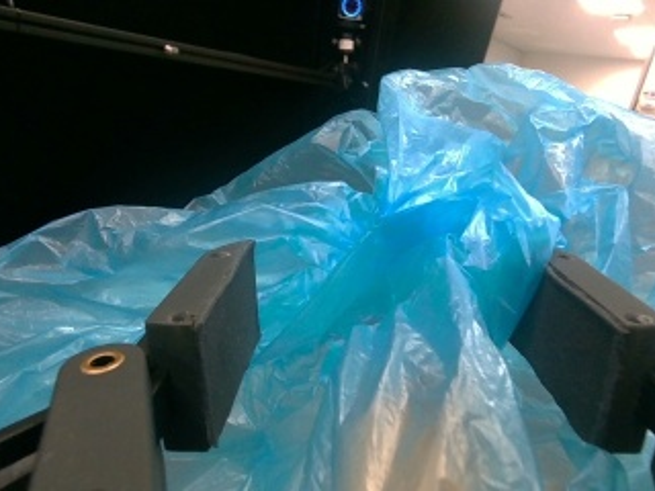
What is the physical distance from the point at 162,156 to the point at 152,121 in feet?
0.30

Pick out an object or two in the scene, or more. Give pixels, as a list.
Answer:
- bag (408, 266)

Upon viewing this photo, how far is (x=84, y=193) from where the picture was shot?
3.454ft

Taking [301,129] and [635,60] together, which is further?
[635,60]

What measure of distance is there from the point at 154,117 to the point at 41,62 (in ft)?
0.80

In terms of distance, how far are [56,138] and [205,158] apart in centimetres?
35.2

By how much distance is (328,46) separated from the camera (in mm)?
1313

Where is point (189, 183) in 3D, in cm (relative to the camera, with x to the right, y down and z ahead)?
(-36.9, -16.8, 121.5)

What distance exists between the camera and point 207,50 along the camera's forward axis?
3.466ft

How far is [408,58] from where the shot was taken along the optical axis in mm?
1326

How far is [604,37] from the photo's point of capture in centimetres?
428.2

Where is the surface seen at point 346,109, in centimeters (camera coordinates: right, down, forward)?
(6.3, -43.0, 140.4)

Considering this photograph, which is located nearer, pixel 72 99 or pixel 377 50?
pixel 72 99

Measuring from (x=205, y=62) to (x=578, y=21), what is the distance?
189.41 inches

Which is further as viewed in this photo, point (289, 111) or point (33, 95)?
point (289, 111)

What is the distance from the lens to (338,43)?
1311 mm

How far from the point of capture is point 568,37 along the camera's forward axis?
4.57 m

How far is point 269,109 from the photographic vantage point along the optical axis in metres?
1.28
